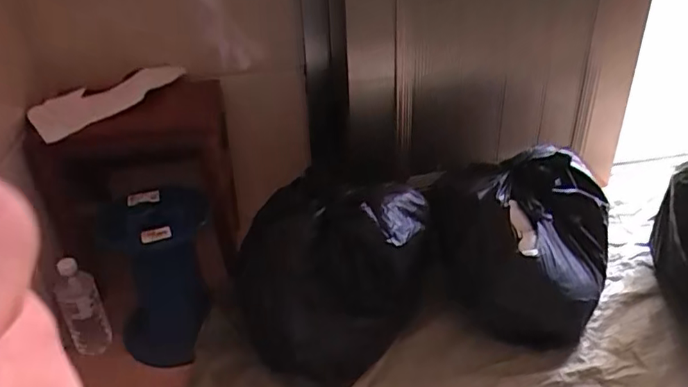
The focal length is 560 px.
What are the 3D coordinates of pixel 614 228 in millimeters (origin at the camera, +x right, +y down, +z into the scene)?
(674, 87, 1383)

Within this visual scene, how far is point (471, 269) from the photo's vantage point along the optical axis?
1.03m

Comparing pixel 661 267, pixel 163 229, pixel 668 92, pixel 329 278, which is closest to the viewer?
pixel 163 229

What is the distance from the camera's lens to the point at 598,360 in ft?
3.44

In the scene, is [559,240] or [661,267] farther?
[661,267]

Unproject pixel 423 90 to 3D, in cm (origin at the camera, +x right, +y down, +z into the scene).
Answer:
(19.2, -24.6, 133.6)

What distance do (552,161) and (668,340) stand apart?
0.43 metres

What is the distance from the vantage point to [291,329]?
1.06 meters

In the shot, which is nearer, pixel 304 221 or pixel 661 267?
pixel 304 221

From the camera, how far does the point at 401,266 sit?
3.316 feet

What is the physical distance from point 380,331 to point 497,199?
337 mm

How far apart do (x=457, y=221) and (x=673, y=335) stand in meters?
0.52

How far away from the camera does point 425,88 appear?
4.370ft

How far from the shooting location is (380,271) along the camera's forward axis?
1008 mm

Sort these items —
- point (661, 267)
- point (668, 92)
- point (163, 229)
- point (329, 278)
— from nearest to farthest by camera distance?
1. point (163, 229)
2. point (329, 278)
3. point (661, 267)
4. point (668, 92)

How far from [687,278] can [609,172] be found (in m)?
0.58

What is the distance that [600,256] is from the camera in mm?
1138

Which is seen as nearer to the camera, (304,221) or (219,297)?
(304,221)

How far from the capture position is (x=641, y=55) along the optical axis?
4.723 ft

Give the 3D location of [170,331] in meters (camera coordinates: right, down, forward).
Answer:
(-0.319, 0.254, 1.022)

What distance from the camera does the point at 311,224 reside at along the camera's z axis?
96.8cm

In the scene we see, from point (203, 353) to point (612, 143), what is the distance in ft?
3.99

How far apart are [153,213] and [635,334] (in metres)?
0.97
